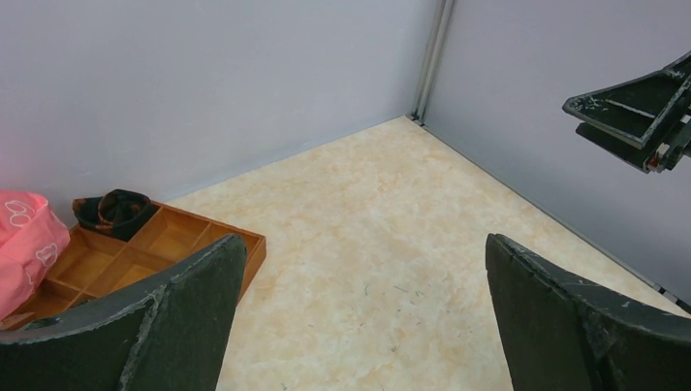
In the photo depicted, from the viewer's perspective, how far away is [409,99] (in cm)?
104.7

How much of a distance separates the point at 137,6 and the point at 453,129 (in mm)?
728

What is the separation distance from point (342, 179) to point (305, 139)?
130mm

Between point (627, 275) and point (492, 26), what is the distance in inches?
21.52

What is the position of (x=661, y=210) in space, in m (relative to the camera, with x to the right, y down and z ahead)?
(0.570, 0.026, 0.724)

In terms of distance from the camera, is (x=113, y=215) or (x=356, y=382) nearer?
(x=356, y=382)

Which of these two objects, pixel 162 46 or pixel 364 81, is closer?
pixel 162 46

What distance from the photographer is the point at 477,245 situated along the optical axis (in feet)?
2.435

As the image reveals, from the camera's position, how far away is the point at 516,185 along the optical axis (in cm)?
94.8

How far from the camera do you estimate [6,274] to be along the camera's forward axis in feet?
1.632

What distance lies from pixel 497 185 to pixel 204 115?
23.41 inches

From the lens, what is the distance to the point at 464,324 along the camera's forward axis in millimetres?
619

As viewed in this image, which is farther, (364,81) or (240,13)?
(364,81)

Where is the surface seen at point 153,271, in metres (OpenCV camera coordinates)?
(-0.283, 0.111, 0.629)

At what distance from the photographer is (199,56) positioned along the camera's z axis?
0.645m

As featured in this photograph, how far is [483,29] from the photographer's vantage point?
870 millimetres

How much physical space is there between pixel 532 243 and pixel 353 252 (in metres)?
0.338

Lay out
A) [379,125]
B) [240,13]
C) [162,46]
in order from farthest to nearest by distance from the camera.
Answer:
[379,125] > [240,13] > [162,46]

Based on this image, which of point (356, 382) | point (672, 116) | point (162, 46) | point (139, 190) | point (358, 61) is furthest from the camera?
point (358, 61)

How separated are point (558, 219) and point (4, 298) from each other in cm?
90.2

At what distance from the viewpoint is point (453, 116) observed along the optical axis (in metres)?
1.019

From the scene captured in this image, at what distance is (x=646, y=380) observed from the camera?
63mm

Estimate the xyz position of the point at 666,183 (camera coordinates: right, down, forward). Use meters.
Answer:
(0.561, -0.020, 0.701)
